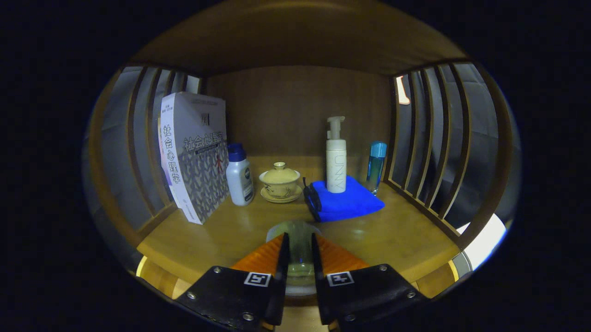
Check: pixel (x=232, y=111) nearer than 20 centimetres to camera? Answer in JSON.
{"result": false}

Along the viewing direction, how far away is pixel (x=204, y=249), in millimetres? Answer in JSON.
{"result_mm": 158}

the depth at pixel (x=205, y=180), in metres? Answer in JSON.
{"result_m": 0.233}

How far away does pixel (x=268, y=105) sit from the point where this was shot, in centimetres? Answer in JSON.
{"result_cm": 33.0}

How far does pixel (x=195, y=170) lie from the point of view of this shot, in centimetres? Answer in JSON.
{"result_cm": 20.4}

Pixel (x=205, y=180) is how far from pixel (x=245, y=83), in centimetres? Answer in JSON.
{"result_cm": 28.8}

